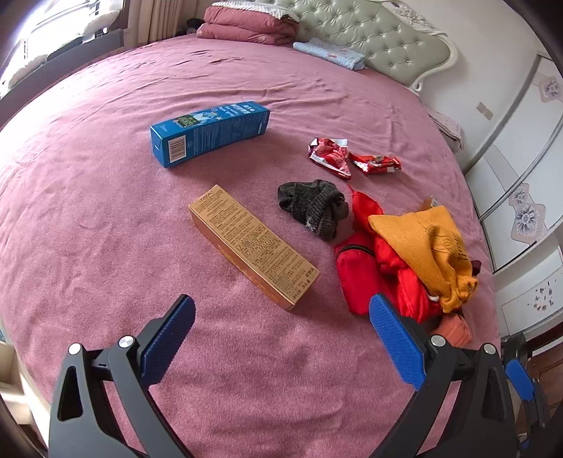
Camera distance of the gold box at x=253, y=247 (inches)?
6.8

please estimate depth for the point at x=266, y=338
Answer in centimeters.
16.4

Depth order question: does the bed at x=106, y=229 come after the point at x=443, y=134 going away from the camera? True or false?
False

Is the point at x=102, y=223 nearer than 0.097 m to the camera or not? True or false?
False

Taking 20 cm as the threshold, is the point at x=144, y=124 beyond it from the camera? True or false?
True

